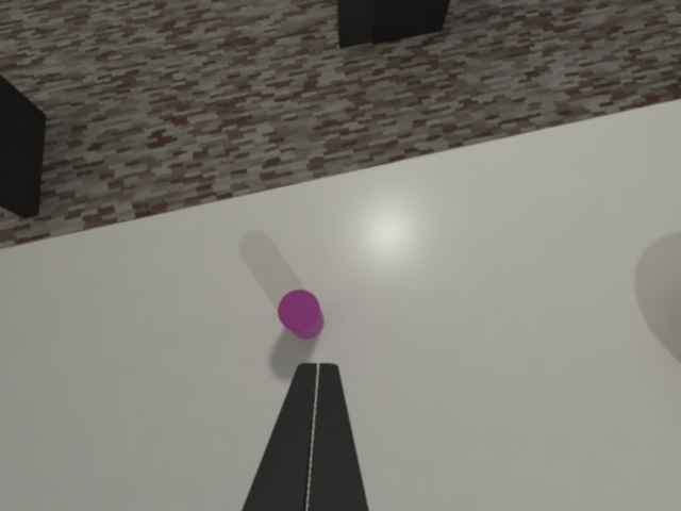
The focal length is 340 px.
Pixel <374, 240> and the cylinder at <301, 314> differ in depth, and the closer of them is the cylinder at <301, 314>.
Pixel <128, 265> and pixel <162, 1> differ in depth, and the closer of them is pixel <128, 265>.
Pixel <337, 142> and pixel <418, 493> differ in depth, and the closer of them is pixel <418, 493>.
Pixel <0, 141> and pixel <236, 425> differ in depth, and the closer of them is pixel <236, 425>.
